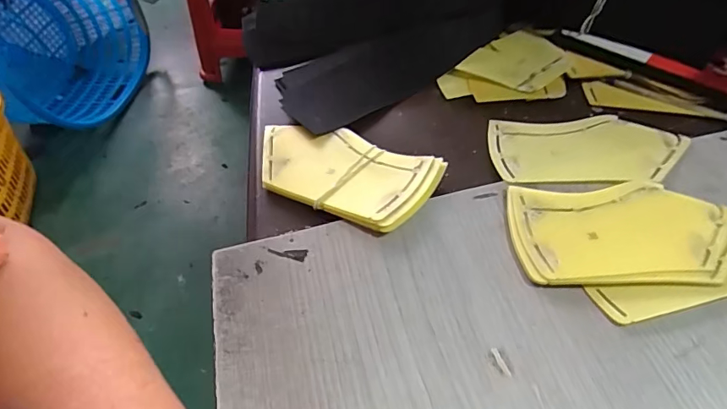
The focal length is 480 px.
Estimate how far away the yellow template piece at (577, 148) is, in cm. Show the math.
Endpoints: (487, 147), (688, 147)
Physical size ≈ 15.3 cm
Size in the image = 688 − 487 = 201 px
Distance = focal length × physical size ÷ size in the image = 480 × 15.3 ÷ 201 = 36.5 cm
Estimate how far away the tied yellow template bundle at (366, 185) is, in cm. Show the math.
Endpoints: (263, 136), (436, 189)
Physical size ≈ 13.6 cm
Size in the image = √((436 − 263)² + (189 − 136)²) = 181 px
Distance = focal length × physical size ÷ size in the image = 480 × 13.6 ÷ 181 = 36.1 cm
